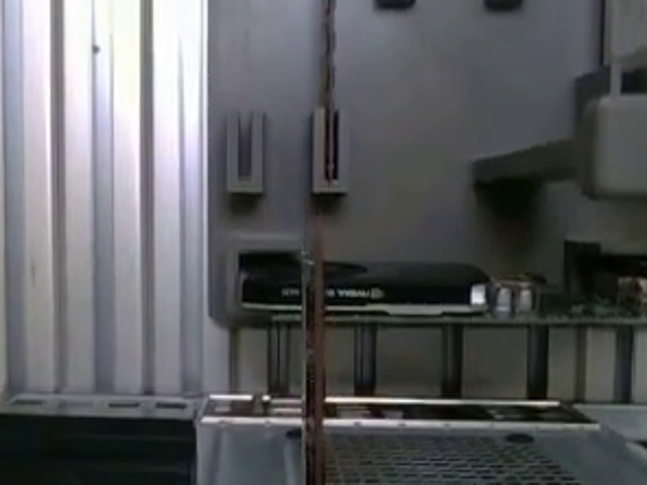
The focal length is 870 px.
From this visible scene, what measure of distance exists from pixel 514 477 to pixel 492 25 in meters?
0.202

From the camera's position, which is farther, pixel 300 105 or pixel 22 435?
pixel 300 105

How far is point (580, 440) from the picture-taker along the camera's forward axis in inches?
12.82

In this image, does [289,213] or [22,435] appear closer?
[22,435]

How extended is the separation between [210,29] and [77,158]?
8.1 centimetres

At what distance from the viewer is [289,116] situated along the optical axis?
0.380 metres

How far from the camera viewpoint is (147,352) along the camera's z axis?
15.05 inches

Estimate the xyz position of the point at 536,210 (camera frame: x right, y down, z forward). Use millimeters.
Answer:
(93, -13, 391)

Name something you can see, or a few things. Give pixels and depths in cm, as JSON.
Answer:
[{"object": "ram", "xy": [328, 66], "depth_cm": 37.9}]

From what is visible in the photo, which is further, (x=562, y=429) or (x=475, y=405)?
(x=475, y=405)

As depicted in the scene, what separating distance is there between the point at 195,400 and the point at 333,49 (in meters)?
0.163

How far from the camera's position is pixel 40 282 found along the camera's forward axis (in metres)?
0.377

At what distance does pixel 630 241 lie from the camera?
39.8 centimetres

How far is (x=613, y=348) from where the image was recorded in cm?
40.2

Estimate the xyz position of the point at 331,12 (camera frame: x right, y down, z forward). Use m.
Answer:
(0.003, -0.099, 0.378)

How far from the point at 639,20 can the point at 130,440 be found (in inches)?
10.09

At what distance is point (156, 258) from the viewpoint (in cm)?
38.2

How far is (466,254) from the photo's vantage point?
0.389 meters
